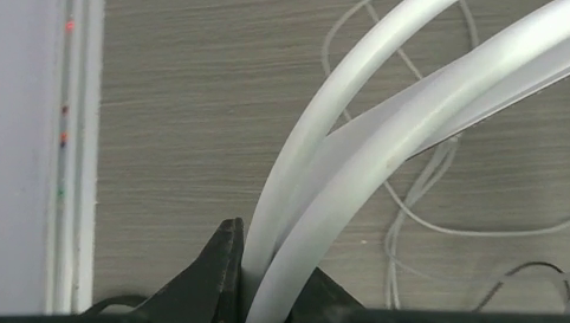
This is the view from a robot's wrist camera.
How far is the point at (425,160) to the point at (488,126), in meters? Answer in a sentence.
Taking depth into account, the point at (425,160) and the point at (488,126) are 0.064 meters apart.
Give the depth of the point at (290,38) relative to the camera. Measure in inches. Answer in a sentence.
The depth of the point at (290,38) is 20.1 inches.
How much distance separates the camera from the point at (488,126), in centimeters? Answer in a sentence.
Measured from the camera, the point at (488,126) is 46.8 centimeters away.
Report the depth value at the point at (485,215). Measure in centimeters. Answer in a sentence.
Seen from the camera, the point at (485,215) lies at a depth of 45.7 centimeters.
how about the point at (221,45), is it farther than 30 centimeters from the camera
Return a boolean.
true
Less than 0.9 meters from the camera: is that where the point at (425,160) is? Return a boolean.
true
